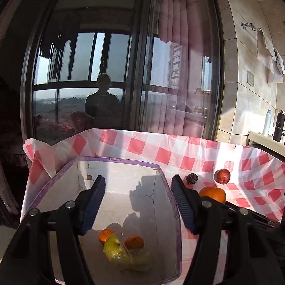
farther from camera: the glossy red-and-white checked plastic tablecloth at pixel (185, 153) or pixel (188, 131)?
pixel (188, 131)

What is the distance between the camera and the box at pixel (117, 161) (mm)?
377

Estimate, in the real 3D scene, the distance from the glossy red-and-white checked plastic tablecloth at pixel (185, 153) to the box at pixel (117, 161). Measure in mm.
282

What's the distance from my viewpoint to pixel (213, 110) (mm)?
733

Checking: how far is pixel (90, 256) from my camera right now (mm)?
186

Give the range difference of pixel (225, 59) relative to pixel (86, 193). Measure in mm.
508

Find the distance between pixel (168, 69) and the camera. Measure in mm.
595

